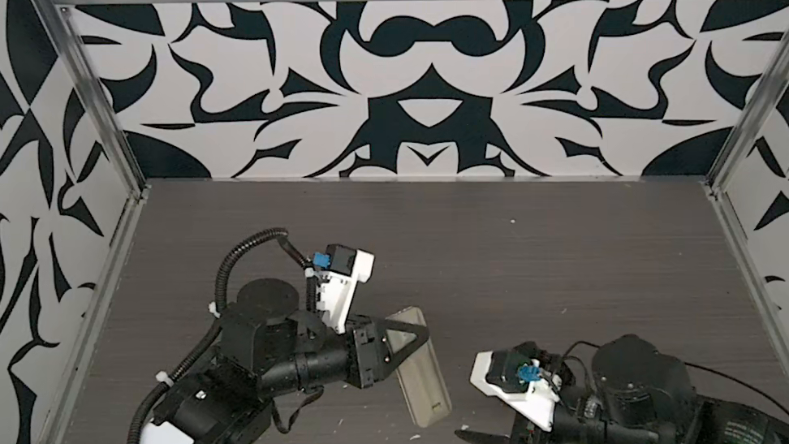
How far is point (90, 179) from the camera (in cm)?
110.6
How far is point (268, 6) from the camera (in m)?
0.988
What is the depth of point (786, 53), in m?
1.031
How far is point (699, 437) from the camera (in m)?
0.520
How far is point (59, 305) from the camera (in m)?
1.009
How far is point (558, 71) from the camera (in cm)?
109.3
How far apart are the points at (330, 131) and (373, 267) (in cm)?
58.1
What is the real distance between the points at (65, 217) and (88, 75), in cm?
24.7
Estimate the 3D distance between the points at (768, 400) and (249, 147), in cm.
96.9
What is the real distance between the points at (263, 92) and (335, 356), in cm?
64.9
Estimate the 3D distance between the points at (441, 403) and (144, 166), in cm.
86.6
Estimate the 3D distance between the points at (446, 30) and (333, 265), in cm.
55.5
